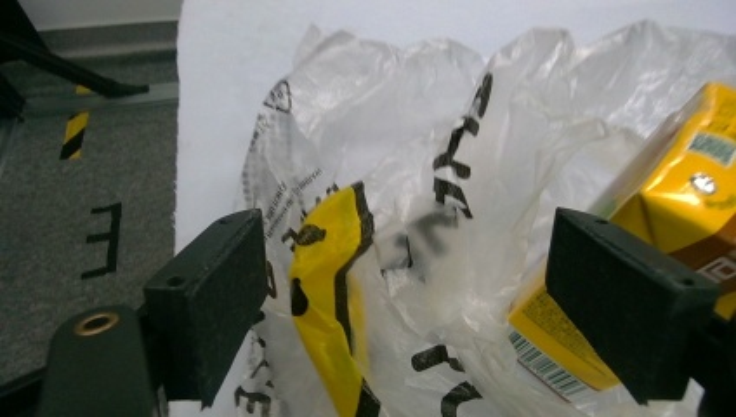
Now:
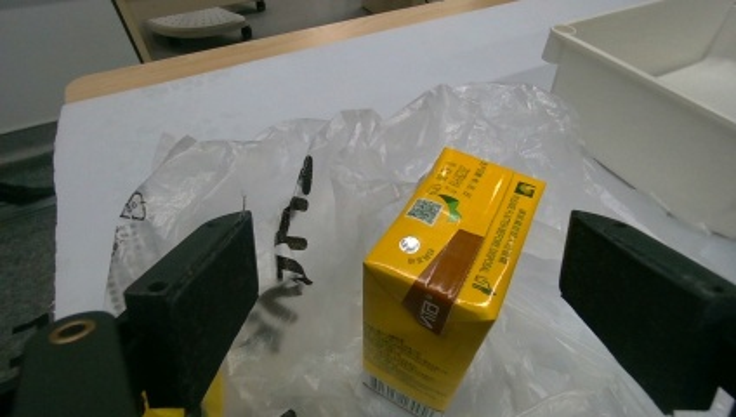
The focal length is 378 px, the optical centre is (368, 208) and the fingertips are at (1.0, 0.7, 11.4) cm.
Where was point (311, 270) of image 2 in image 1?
[472, 203]
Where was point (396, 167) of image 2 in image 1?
[578, 108]
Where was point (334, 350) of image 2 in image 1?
[478, 295]
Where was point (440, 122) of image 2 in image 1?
[633, 66]
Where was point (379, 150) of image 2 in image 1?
[570, 82]
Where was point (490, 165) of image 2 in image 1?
out of view
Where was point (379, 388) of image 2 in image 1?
[518, 347]
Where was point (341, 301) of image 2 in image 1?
[496, 243]
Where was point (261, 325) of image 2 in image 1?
[413, 251]
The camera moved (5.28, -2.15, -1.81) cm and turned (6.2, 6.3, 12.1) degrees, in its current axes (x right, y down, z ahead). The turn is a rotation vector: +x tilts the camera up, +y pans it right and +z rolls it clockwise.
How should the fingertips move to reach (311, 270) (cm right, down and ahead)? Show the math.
Same point in image 1: (472, 203)
Lens distortion: small
Without the rotation = (472, 203) rotated by (-6.2, -6.3, -12.1) degrees = (430, 226)
Parallax in x = 430 - 311 = 119 px
Pixels from centre = 430 - 368 = 62 px
Depth = (focal length * move right - pixels from centre * move ahead) / parallax = (378 * 5.28 - 62 * (-1.81)) / 119 = (1995.84 - (-112.22)) / 119 = 2108.06 / 119 = 17.7 cm
Right of the camera = (x - centre x) * depth / focal length = (311 - 368) * 17.7 / 378 = -2.7 cm
Down from the camera = (y - centre y) * depth / focal length = (270 - 208) * 17.7 / 378 = 2.9 cm
Offset = (right, down, depth) - fingertips = (-2.7, 2.9, 17.7) - (1.0, 0.7, 11.4) = (-3.7, 2.2, 6.3) cm
Would closing now pinch that exact spot? no
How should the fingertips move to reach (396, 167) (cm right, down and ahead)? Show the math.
Same point in image 1: (578, 108)
Lens distortion: small
Without the rotation = (578, 108) rotated by (-6.2, -6.3, -12.1) degrees = (503, 120)
Parallax in x = 503 - 396 = 107 px
Pixels from centre = 503 - 368 = 135 px
Depth = (focal length * move right - pixels from centre * move ahead) / parallax = (378 * 5.28 - 135 * (-1.81)) / 107 = (1995.84 - (-244.35)) / 107 = 2240.19 / 107 = 20.9 cm
Right of the camera = (x - centre x) * depth / focal length = (396 - 368) * 20.9 / 378 = 1.5 cm
Down from the camera = (y - centre y) * depth / focal length = (167 - 208) * 20.9 / 378 = -2.3 cm
Offset = (right, down, depth) - fingertips = (1.5, -2.3, 20.9) - (1.0, 0.7, 11.4) = (0.5, -3.0, 9.5) cm
Would closing now pinch that exact spot? no
